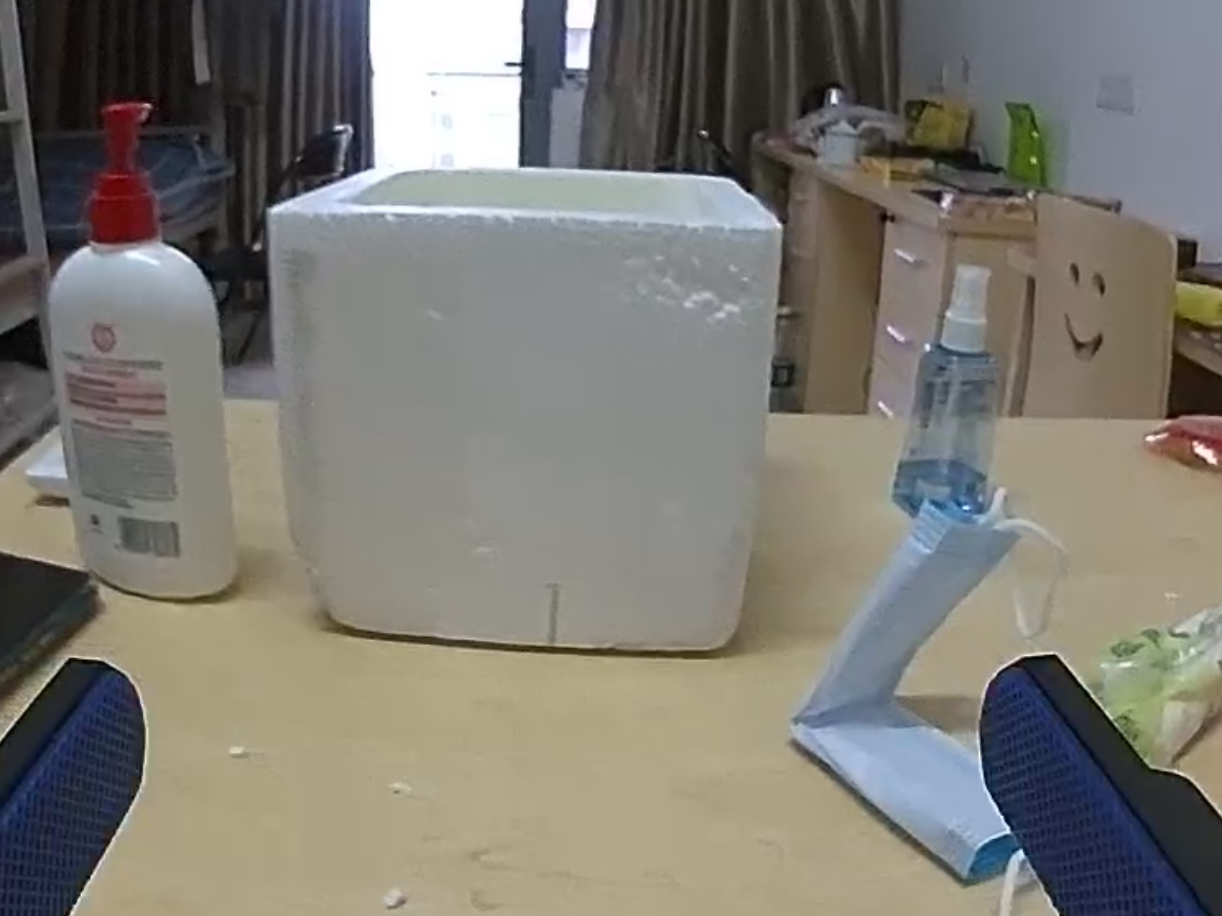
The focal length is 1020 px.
- Which way, right or left, would the packet at [1178, 673] travel in the picture if someone kicked it straight at the mask?
= left
- Does nudging the packet at [1178, 673] toward the left edge of the picture mean closing in on the mask sideways?
= yes
- If fog creeps into the image from the bottom edge, which of the mask or the lotion pump bottle at [142, 402] is swallowed first?
= the mask
- After mirroring the image top-to-bottom, which would appear higher, the mask or the lotion pump bottle at [142, 402]?
= the mask
